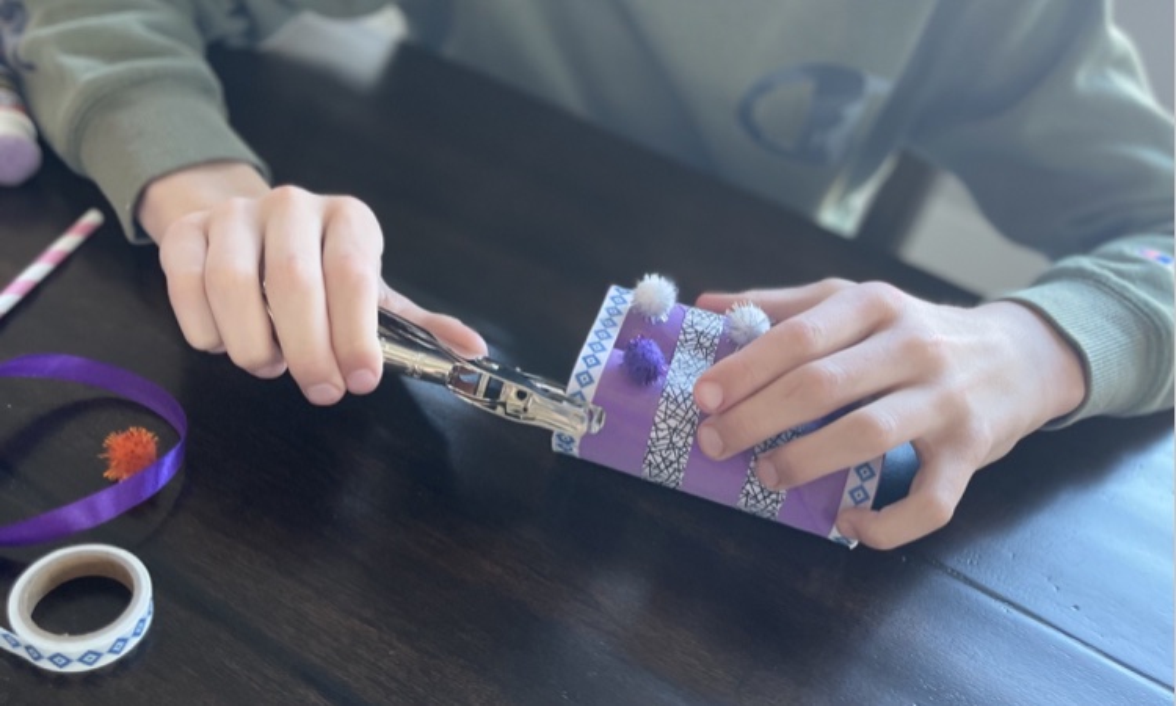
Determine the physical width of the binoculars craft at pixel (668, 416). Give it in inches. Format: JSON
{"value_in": 2.3}
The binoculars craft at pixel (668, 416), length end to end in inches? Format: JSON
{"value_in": 3.9}
